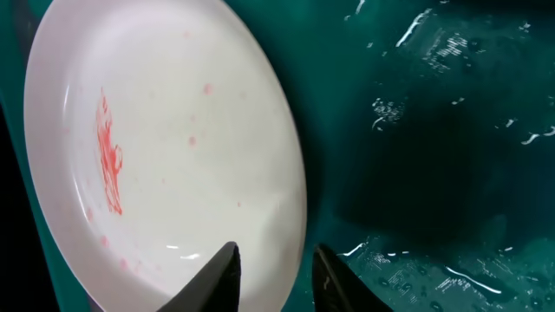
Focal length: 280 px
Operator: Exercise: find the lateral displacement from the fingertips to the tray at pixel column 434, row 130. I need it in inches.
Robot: right by 2.1 in
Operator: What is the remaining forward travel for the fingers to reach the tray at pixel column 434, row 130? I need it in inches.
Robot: 0.7 in
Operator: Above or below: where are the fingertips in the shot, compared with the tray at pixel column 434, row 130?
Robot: below
